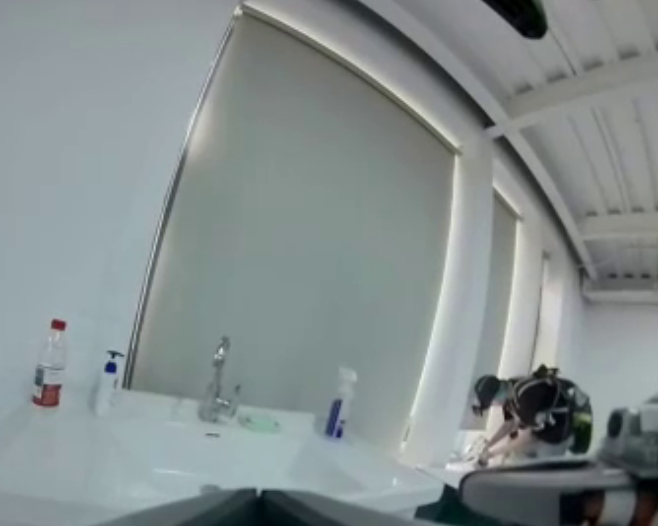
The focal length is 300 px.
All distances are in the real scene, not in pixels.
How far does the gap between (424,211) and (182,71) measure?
1377 mm

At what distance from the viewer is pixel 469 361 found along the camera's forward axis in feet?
5.492

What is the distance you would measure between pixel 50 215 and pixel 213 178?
1.903 ft

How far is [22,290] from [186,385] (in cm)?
61.1

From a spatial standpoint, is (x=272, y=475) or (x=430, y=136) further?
(x=430, y=136)

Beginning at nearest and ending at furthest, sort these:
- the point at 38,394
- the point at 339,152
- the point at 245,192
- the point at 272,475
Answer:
the point at 38,394
the point at 272,475
the point at 245,192
the point at 339,152

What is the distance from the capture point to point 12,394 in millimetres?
434

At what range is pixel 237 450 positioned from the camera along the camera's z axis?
0.636 meters

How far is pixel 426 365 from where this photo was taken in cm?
168.8

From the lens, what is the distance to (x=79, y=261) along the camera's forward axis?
61.5cm

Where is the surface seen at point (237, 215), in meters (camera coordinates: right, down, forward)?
(-0.330, -0.185, 1.085)

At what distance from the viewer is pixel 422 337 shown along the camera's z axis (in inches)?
65.90

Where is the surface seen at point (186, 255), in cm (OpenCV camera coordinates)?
(-48.3, -4.4, 95.5)

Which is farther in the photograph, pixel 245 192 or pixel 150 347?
pixel 245 192

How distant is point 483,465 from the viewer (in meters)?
2.057

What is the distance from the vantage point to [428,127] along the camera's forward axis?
1898 mm

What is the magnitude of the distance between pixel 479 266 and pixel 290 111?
135.1cm
